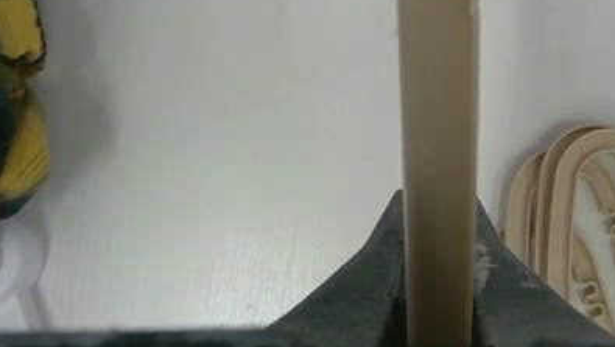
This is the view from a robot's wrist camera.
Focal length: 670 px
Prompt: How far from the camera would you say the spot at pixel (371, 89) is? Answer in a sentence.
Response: It's roughly 461mm from the lens.

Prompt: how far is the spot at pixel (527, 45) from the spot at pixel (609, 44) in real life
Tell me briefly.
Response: Roughly 60mm.

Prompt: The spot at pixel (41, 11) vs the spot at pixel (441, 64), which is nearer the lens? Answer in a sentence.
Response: The spot at pixel (441, 64) is in front.

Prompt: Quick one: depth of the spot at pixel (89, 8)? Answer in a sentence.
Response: I'd estimate 490mm.

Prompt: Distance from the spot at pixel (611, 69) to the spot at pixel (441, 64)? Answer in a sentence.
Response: My estimate is 426mm.

